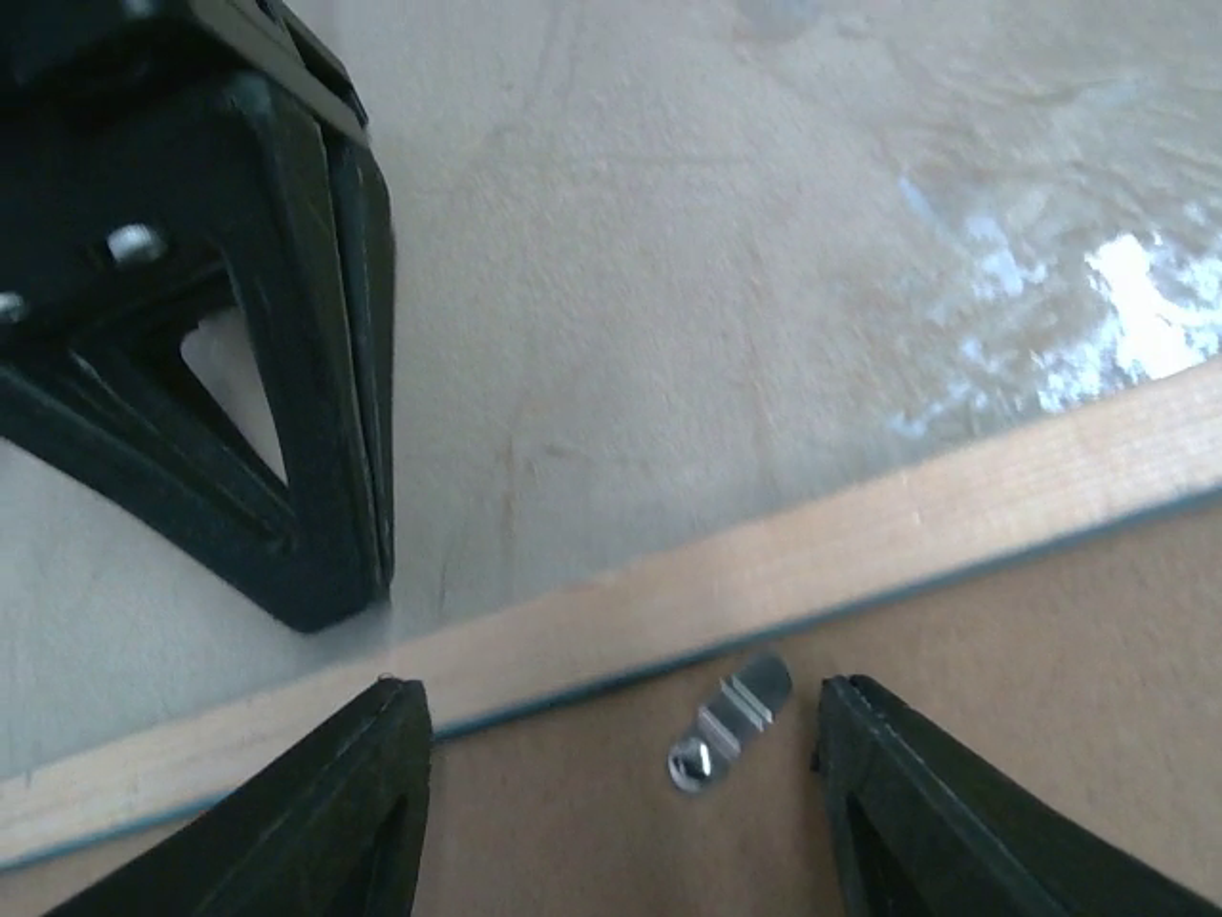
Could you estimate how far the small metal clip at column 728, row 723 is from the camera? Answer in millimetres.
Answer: About 103 millimetres.
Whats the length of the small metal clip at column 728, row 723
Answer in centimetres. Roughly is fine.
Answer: Roughly 2 centimetres at its longest.
